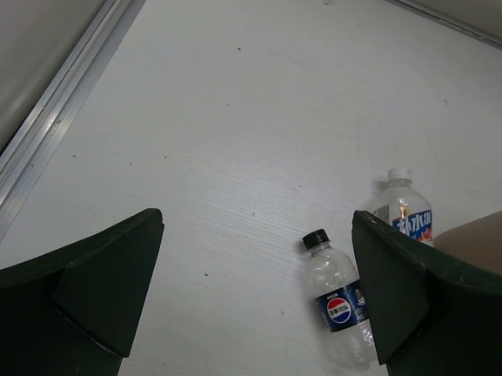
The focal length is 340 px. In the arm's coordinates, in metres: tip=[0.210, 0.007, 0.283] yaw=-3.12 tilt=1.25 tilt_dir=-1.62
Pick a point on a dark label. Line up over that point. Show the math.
Dark label: pixel (342, 306)
Where the gripper would land: (210, 273)
Offset right in the image: about 0.141 m
Offset up in the image: about -0.036 m
Image right, in the arm's axes = (cos(yaw), sin(yaw)) = (cos(-3.12), sin(-3.12)) = (-1.000, -0.022)
Image up, in the arm's axes = (-sin(yaw), cos(yaw)) = (0.022, -1.000)
Move = offset right * image right + offset up * image up = 0.141 * (-1.000, -0.022) + (-0.036) * (0.022, -1.000) = (-0.142, 0.033) m
New position = tip + move = (0.210, 0.007) + (-0.142, 0.033) = (0.068, 0.040) m
Length of the move = sqrt((-0.142)^2 + 0.033^2) = 0.146 m
Lined up to begin with (within 0.02 m)? 0.146 >= 0.02, so no
